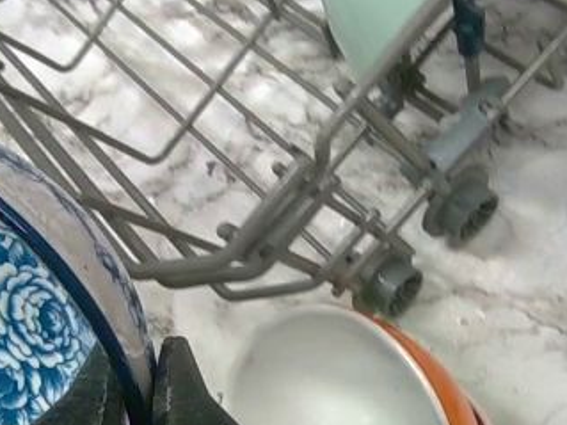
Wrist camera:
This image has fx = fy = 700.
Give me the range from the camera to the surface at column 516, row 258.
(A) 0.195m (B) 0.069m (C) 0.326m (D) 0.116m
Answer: (C)
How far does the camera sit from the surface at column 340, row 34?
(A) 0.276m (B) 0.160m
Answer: (A)
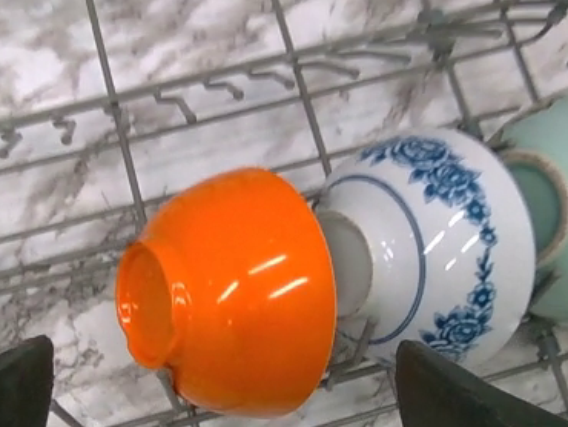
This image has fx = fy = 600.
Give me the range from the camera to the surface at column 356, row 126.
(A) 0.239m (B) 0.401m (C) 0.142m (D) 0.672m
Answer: (B)
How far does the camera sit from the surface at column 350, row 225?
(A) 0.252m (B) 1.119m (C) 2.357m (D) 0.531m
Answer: (A)
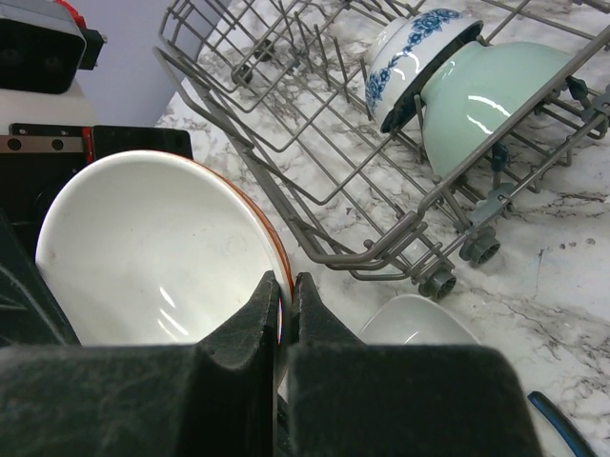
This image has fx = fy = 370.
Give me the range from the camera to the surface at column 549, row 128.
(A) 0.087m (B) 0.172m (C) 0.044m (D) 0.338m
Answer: (D)
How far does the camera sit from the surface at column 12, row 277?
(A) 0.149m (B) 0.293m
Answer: (A)
